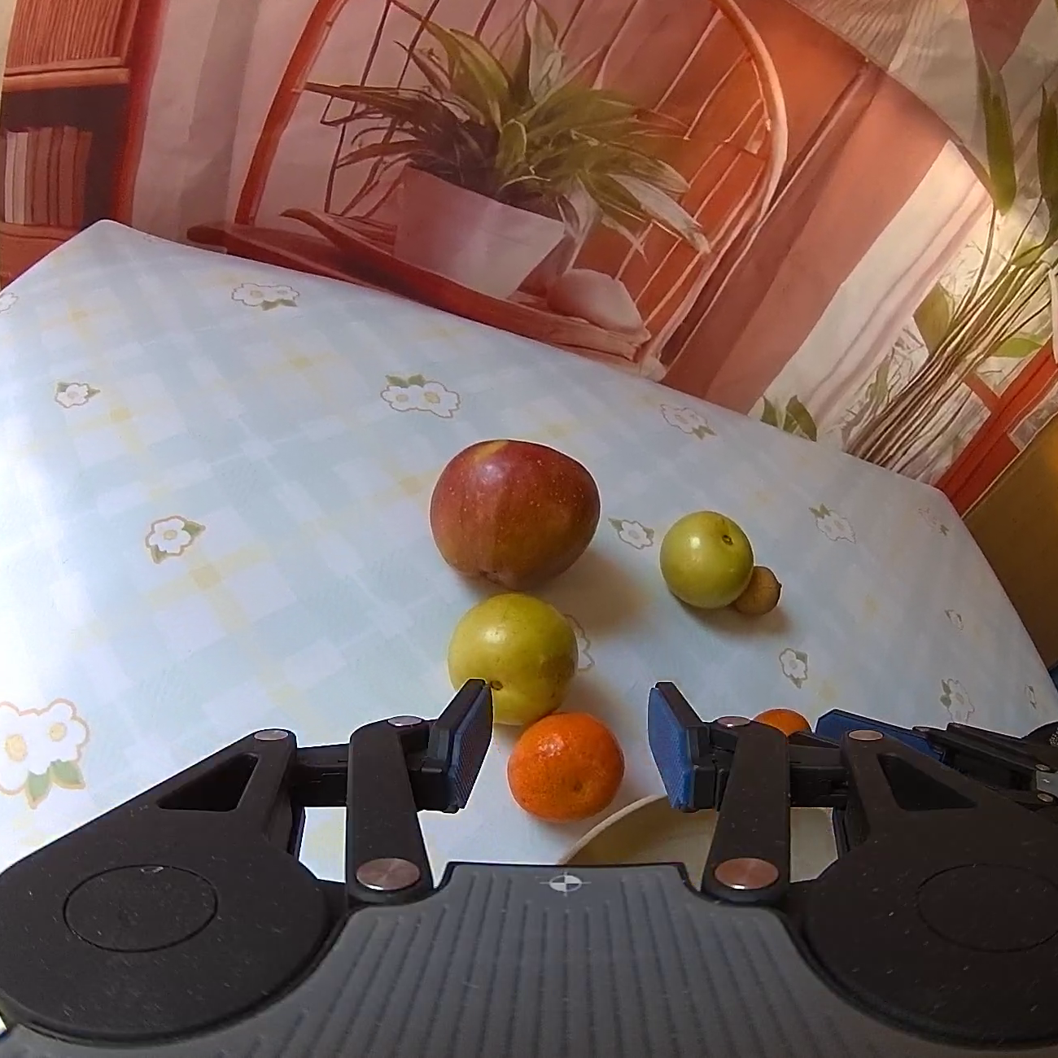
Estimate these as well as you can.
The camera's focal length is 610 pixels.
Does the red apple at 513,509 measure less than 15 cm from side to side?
yes

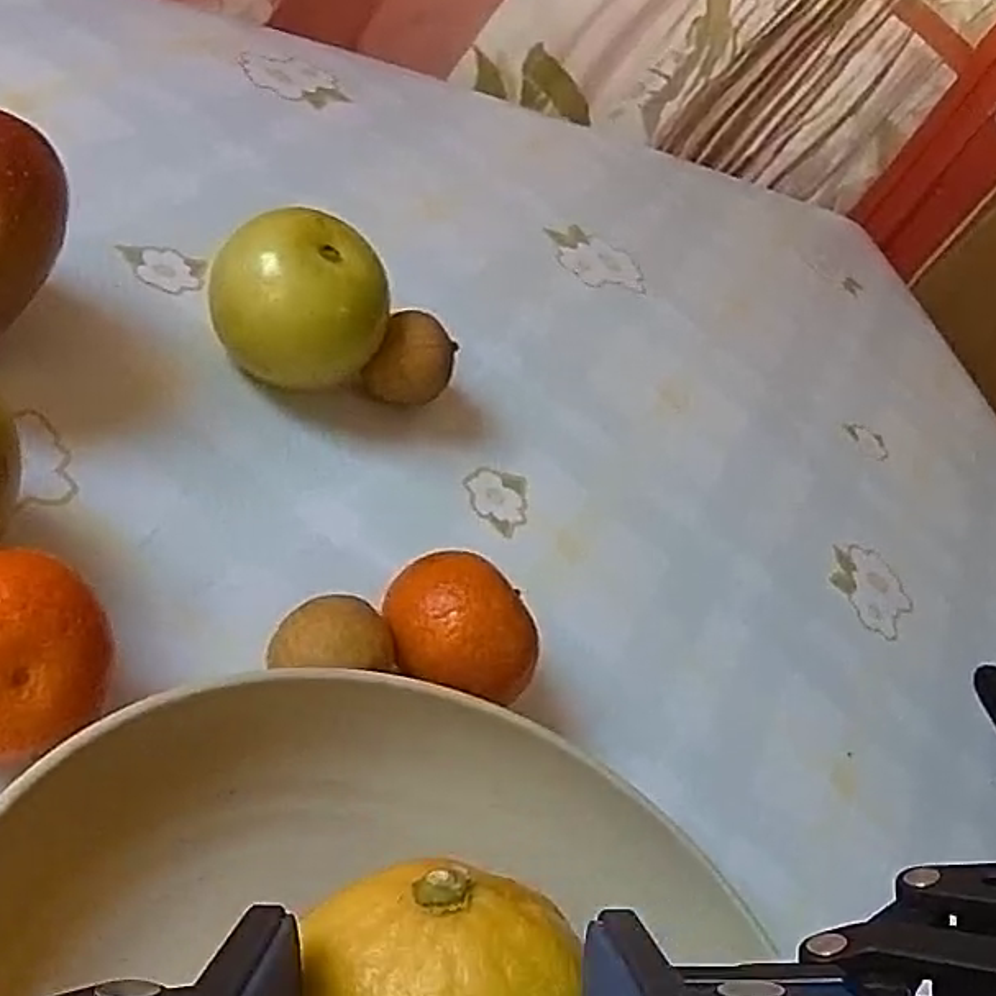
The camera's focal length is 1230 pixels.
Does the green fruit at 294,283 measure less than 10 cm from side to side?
yes

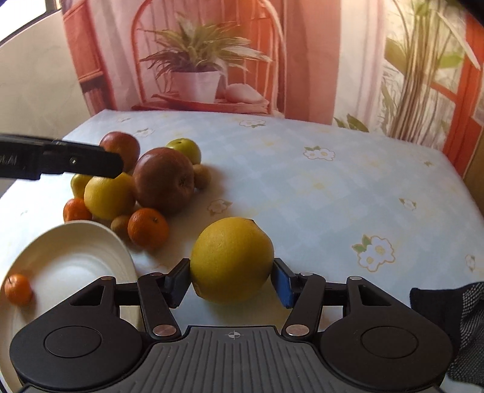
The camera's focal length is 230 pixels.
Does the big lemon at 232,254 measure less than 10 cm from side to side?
yes

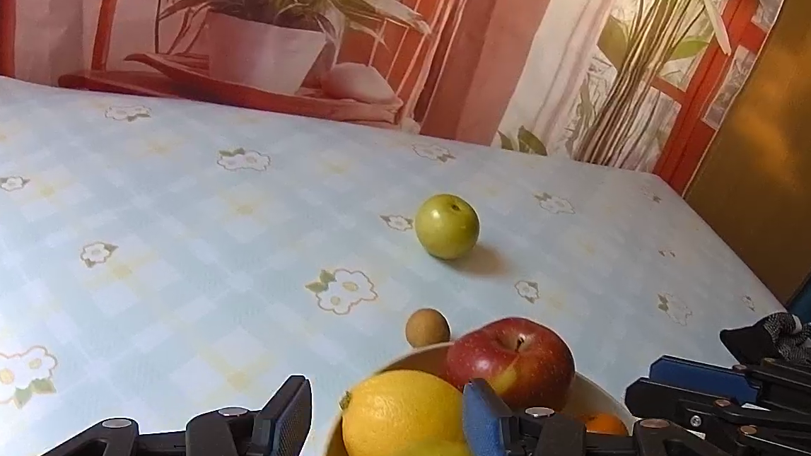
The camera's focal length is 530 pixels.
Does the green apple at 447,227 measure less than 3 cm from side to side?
no

